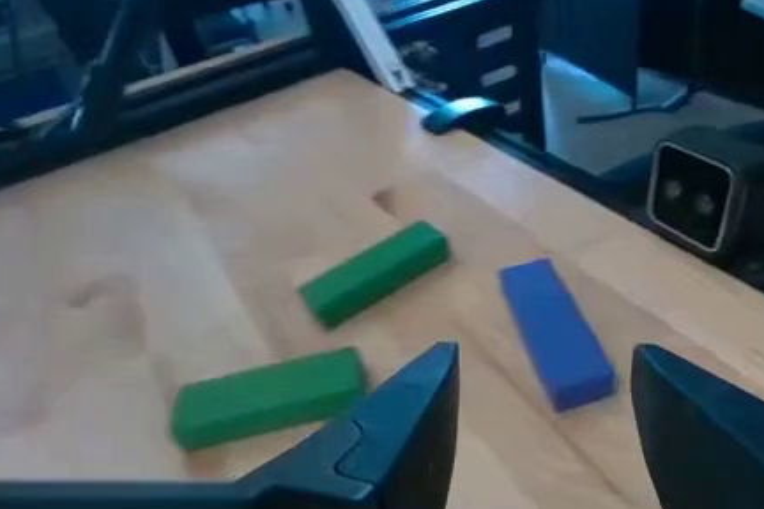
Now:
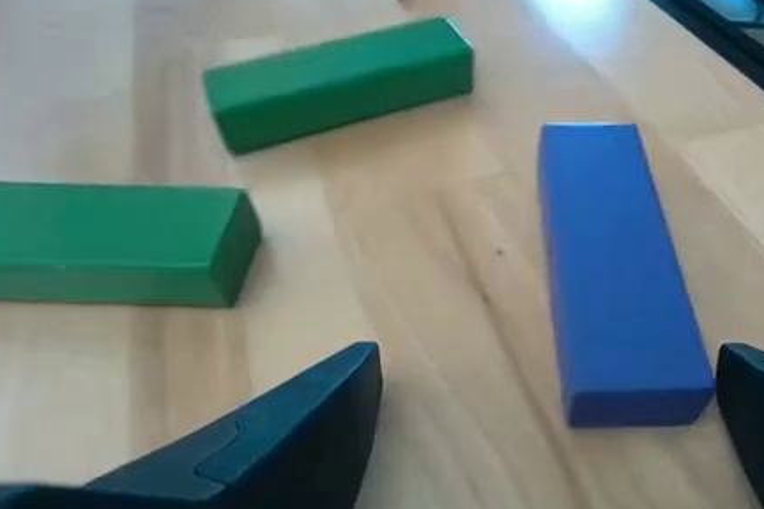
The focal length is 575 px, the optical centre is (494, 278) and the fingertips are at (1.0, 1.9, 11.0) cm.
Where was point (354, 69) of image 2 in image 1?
[385, 265]
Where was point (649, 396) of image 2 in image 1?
[588, 383]
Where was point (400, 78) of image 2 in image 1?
[411, 262]
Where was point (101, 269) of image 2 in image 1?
[301, 402]
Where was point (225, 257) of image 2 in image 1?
[358, 380]
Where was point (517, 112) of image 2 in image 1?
[480, 263]
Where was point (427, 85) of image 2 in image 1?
[425, 262]
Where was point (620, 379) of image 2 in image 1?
[572, 379]
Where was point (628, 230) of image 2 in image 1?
[557, 312]
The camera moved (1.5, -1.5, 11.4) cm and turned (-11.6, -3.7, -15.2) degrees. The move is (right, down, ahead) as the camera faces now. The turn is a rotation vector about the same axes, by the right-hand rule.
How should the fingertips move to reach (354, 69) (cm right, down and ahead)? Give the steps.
Same point in image 1: (385, 265)
Lens distortion: small
With the camera's turn undone = (385, 265) rotated by (11.6, 3.7, 15.2) degrees = (443, 124)
Shift in x = 443 - 354 = 89 px
Pixels from centre = 443 - 494 = -51 px
Depth = (focal length × move right - pixels from centre × move ahead) / shift = (575 × 1.5 - (-51) × 11.4) / 89 = (862.5 - (-581.4)) / 89 = 1443.9 / 89 = 16.2 cm
Right of the camera = (x - centre x) × depth / focal length = (354 - 494) × 16.2 / 575 = -3.9 cm
Down from the camera = (y - centre y) × depth / focal length = (69 - 278) × 16.2 / 575 = -5.9 cm
Offset = (right, down, depth) - fingertips = (-3.9, -5.9, 16.2) - (1.0, 1.9, 11.0) = (-4.9, -7.8, 5.2) cm
Between the fingers? no
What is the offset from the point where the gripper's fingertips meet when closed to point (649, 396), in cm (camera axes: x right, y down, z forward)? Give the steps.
Same point in image 1: (588, 383)
Lens distortion: small
With the camera's turn undone = (588, 383) rotated by (11.6, 3.7, 15.2) degrees = (609, 293)
Shift in y = 293 - 396 = -103 px
Pixels from centre = 293 - 278 = 15 px
Depth = (focal length × move down - pixels from centre × move ahead) / shift = (575 × (-1.5) - 15 × 11.4) / (-103) = (-862.5 - 171) / (-103) = -1033.5 / (-103) = 10.0 cm
Right of the camera = (x - centre x) × depth / focal length = (649 - 494) × 10.0 / 575 = 2.7 cm
Down from the camera = (y - centre y) × depth / focal length = (396 - 278) × 10.0 / 575 = 2.1 cm
Offset = (right, down, depth) - fingertips = (2.7, 2.1, 10.0) - (1.0, 1.9, 11.0) = (1.7, 0.2, -1.0) cm
Between the fingers? yes
